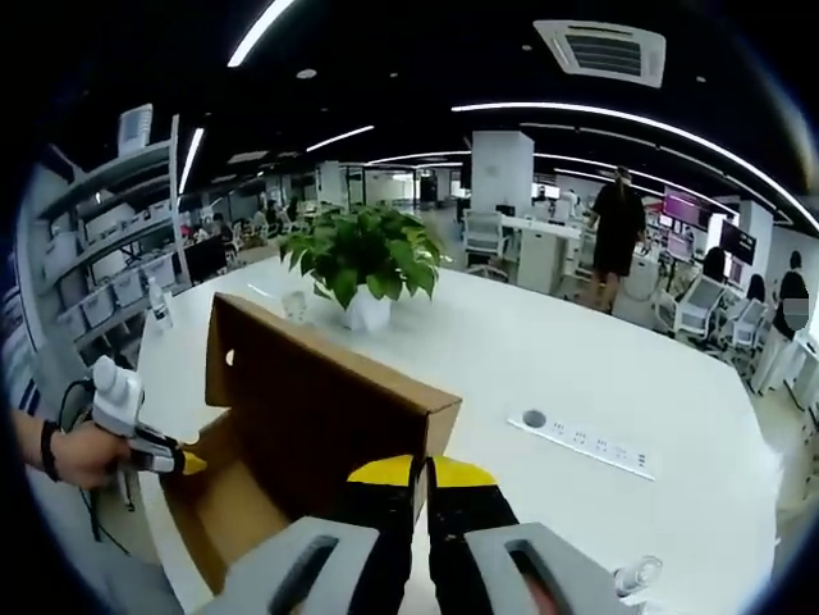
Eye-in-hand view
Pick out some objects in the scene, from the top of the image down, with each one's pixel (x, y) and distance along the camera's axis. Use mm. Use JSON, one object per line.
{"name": "white office chair", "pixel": [483, 231], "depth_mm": 3074}
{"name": "green potted plant", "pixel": [364, 258], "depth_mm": 544}
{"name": "white power strip", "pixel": [577, 438], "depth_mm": 361}

